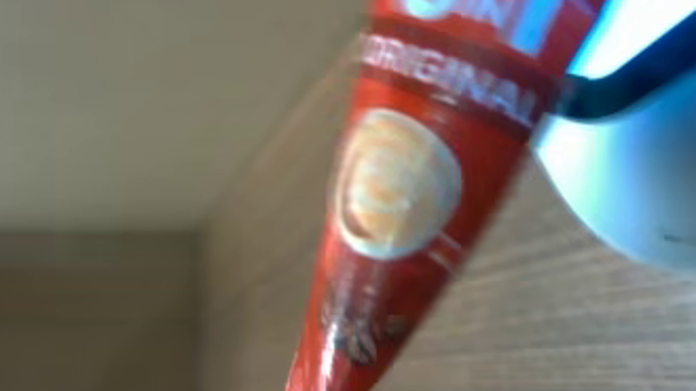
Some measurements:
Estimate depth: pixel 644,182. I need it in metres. Around 0.098 m
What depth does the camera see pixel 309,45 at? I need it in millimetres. Around 380 mm
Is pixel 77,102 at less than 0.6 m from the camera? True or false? True
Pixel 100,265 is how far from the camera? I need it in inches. Around 33.6 in
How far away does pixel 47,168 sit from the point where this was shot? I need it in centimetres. Around 57.8 cm
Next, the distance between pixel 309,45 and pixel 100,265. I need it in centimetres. Around 58.3 cm
